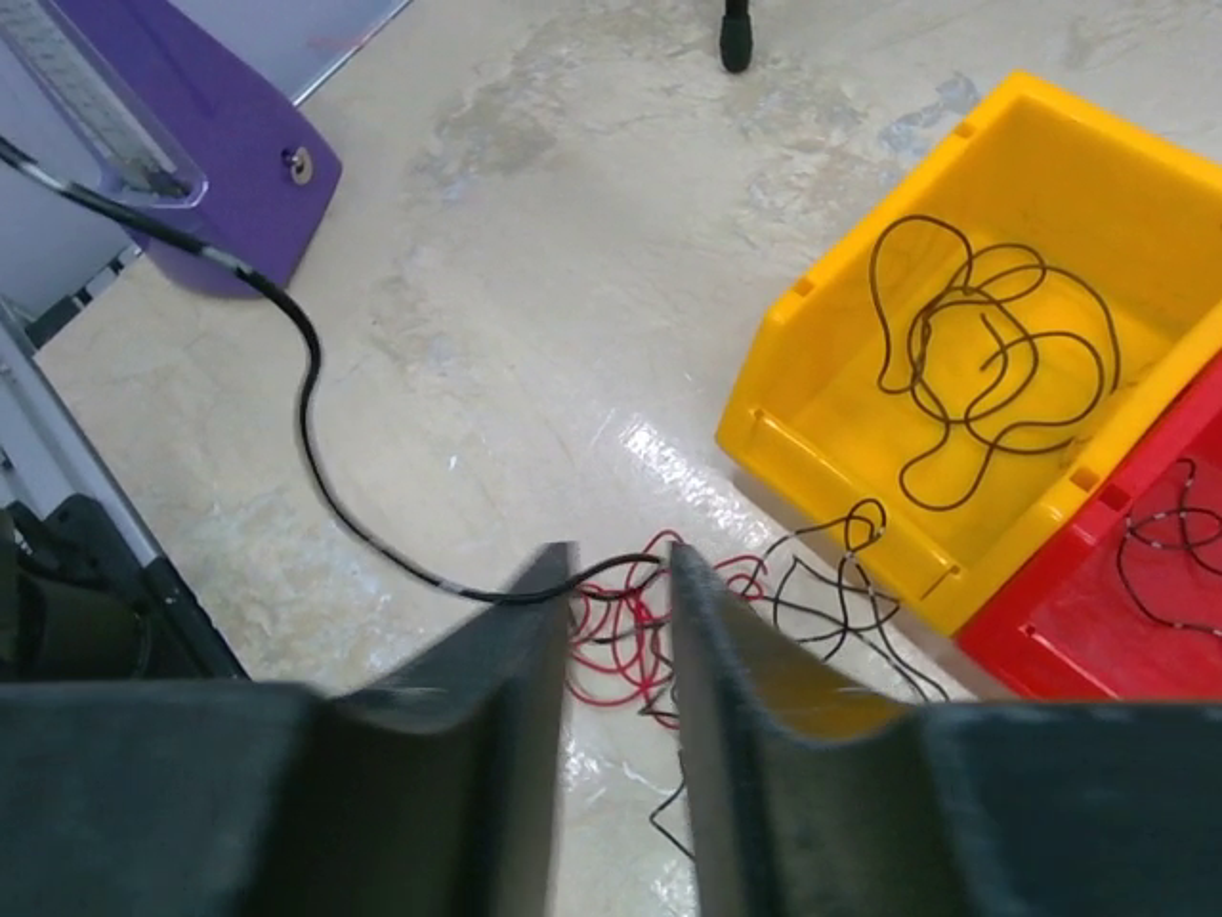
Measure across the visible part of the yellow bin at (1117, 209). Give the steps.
Actual size ≈ 17.7 cm
Edge pixels: (825, 519), (1162, 142)
Apparent size = √((1162 − 825)² + (519 − 142)²) = 506 px
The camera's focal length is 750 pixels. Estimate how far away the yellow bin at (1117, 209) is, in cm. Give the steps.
Depth = focal length × actual size / apparent size = 750 × 17.7 / 506 = 26.2 cm
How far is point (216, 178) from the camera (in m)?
0.389
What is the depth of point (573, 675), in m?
0.325
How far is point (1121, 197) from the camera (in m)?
0.279
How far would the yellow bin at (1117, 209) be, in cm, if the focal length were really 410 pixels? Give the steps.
Depth = focal length × actual size / apparent size = 410 × 17.7 / 506 = 14.3 cm
